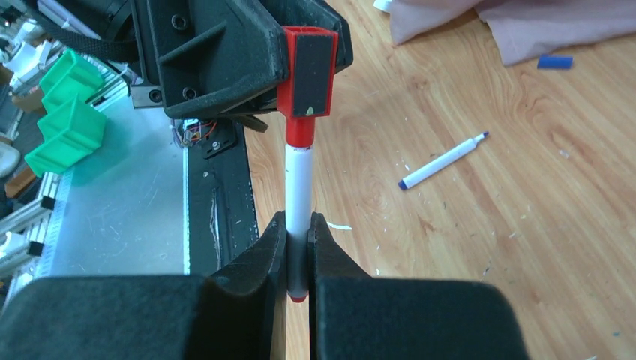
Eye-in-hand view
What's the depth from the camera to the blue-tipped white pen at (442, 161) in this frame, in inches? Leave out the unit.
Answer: 14.1
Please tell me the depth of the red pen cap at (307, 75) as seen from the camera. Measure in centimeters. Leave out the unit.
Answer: 8.8
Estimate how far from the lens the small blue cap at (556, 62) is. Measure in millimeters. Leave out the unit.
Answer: 349
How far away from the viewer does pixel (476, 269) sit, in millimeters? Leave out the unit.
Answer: 304
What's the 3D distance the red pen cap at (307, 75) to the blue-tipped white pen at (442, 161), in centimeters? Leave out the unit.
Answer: 30.5
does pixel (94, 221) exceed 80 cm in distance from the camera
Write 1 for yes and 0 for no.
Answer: 0
